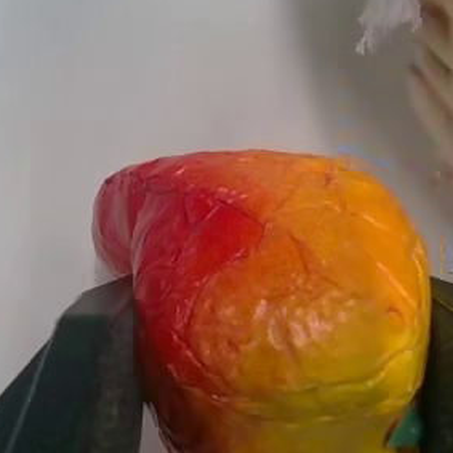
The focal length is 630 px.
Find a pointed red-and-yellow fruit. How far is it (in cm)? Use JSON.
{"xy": [276, 328], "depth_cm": 7.1}
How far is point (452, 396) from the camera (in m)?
0.076
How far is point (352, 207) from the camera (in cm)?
8.1
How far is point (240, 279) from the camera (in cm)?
7.5
